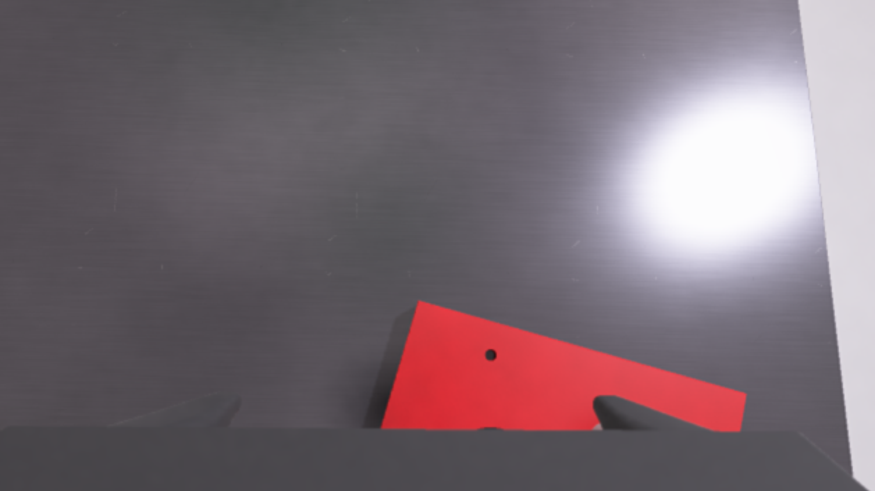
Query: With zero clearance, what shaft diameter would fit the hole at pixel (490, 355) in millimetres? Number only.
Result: 7
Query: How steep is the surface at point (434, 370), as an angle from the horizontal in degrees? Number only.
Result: 0
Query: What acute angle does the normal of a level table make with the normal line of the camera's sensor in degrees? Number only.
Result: 13
